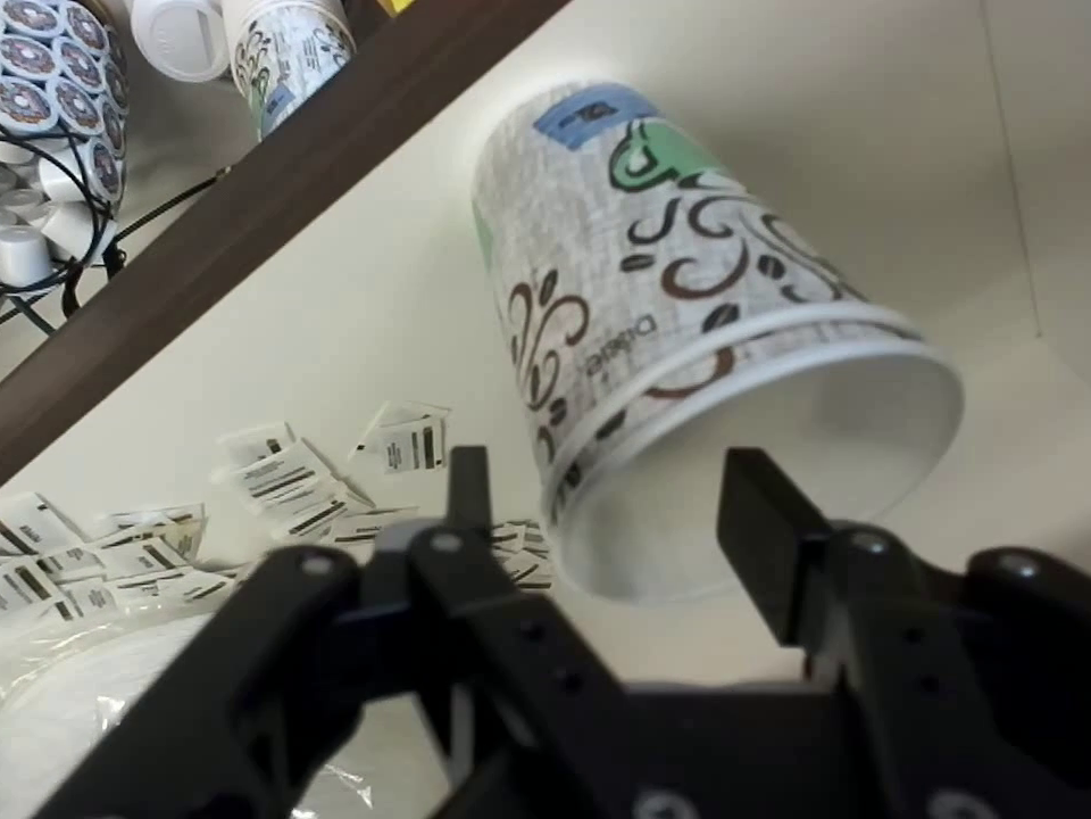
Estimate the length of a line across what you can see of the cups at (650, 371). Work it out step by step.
Actual size ≈ 7.9 cm
Edge pixels: (541, 501), (782, 218)
Size in the image = √((782 − 541)² + (501 − 218)²) = 372 px
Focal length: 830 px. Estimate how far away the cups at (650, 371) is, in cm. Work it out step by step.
Distance = focal length × actual size / size in the image = 830 × 7.9 / 372 = 17.6 cm
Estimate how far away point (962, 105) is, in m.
0.27
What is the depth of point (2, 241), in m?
0.69
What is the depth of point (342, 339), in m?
0.28
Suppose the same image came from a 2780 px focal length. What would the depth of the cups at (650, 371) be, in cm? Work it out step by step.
Distance = focal length × actual size / size in the image = 2780 × 7.9 / 372 = 59.0 cm
